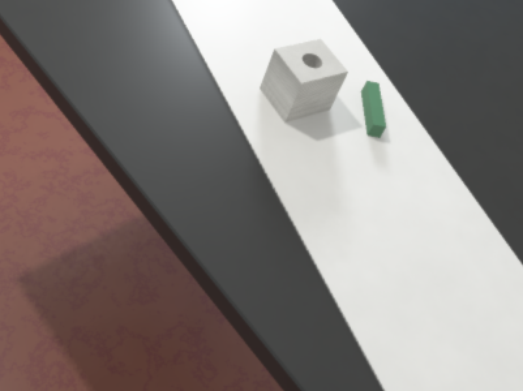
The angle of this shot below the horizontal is 50 deg.
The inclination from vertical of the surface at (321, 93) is 0 deg.
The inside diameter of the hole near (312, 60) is 23 millimeters.
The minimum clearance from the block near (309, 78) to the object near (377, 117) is 41 millimeters.
